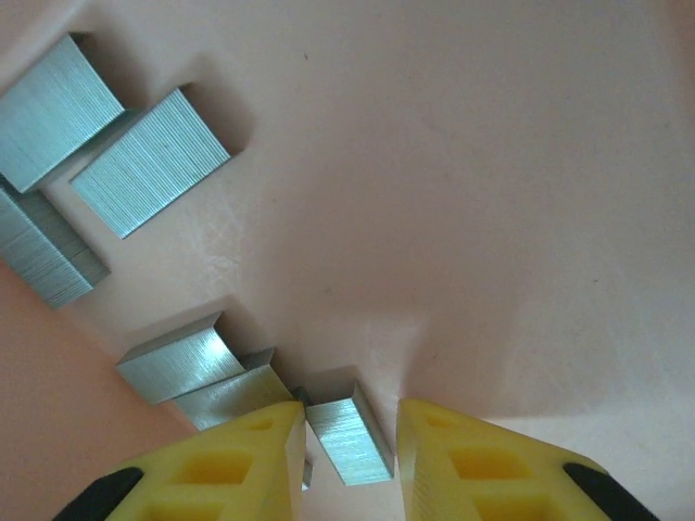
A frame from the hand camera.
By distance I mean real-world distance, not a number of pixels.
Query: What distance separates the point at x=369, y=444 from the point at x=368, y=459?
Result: It comes to 0.5 centimeters.
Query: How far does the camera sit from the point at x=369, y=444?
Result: It's about 9.6 centimeters away.
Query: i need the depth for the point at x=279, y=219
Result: I'd say 7.8 centimeters.
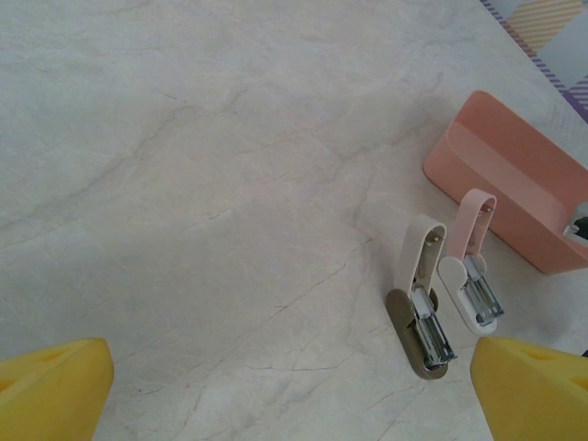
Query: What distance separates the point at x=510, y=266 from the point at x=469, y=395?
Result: It comes to 13.7 centimeters.
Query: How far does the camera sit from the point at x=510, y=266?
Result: It's about 33.6 centimeters away.
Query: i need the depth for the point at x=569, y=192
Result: I'd say 40.1 centimeters.
